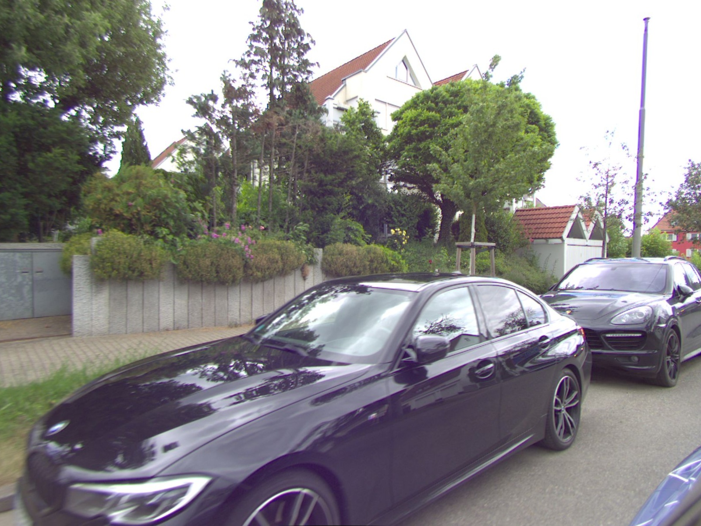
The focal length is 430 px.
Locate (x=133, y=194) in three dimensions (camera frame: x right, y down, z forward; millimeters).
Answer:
(-4010, -1211, 7852)

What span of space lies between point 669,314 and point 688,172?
2387 centimetres

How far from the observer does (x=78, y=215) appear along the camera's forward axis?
887cm

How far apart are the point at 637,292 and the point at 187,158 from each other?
809 centimetres

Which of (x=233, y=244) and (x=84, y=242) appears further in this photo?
(x=233, y=244)

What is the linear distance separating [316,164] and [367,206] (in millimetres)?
6013

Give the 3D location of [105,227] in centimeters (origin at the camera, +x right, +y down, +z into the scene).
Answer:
(-413, -58, 716)

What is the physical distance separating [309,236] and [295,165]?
168 cm

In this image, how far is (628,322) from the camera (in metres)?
5.45

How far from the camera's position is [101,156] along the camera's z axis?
420 inches

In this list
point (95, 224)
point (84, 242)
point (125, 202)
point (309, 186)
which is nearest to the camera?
point (84, 242)

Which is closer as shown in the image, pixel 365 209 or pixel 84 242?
pixel 84 242

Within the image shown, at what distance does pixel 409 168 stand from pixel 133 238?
11.8 m

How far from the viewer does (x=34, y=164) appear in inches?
279

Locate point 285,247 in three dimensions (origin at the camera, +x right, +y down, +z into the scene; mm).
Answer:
(-1385, -311, 9092)

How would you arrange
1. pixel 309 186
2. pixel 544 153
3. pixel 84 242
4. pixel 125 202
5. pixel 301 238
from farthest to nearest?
pixel 544 153 → pixel 309 186 → pixel 301 238 → pixel 125 202 → pixel 84 242

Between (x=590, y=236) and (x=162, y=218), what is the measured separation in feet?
61.3

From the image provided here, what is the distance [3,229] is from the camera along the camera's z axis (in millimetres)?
7373

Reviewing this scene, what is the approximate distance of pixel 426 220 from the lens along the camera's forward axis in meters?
21.3

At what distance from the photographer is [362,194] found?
647 inches

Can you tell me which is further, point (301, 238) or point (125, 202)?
point (301, 238)

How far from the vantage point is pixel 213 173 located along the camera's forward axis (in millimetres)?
9297

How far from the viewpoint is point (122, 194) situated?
760cm
